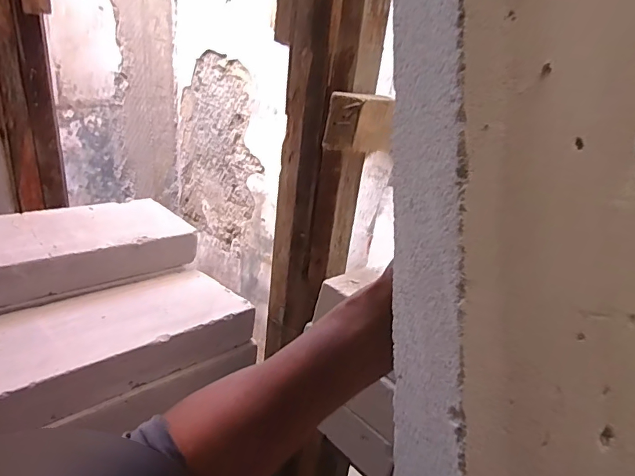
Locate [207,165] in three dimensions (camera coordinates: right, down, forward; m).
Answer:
(-0.627, -0.397, 2.400)

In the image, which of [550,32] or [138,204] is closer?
[550,32]

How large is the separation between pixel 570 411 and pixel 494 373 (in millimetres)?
53

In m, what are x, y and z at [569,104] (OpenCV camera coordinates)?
(0.133, -0.071, 0.267)

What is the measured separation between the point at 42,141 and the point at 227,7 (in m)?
1.40

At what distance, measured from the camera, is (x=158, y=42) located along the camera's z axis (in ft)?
7.42

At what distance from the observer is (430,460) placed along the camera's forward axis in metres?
0.27

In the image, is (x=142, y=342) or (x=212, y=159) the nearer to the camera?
(x=142, y=342)

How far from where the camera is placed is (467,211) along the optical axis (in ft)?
0.80

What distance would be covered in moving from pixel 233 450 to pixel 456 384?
0.563 ft

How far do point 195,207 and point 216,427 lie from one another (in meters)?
2.37

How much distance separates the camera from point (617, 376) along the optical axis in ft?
0.89

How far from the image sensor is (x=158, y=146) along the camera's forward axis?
2.40 metres

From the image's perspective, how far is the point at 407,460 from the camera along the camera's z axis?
0.29 metres

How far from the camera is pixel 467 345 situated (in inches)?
9.57

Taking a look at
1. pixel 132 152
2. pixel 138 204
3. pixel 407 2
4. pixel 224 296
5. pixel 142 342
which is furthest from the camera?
pixel 132 152

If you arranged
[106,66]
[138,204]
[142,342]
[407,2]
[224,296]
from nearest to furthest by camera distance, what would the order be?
[407,2] < [142,342] < [224,296] < [138,204] < [106,66]

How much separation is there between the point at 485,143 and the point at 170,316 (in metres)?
0.58

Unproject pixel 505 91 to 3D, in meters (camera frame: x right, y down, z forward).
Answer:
(0.095, -0.076, 0.254)

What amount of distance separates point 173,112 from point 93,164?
0.55 metres

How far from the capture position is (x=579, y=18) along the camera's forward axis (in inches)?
10.64

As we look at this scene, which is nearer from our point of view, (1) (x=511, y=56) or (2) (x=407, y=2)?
(1) (x=511, y=56)

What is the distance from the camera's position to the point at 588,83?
271 mm
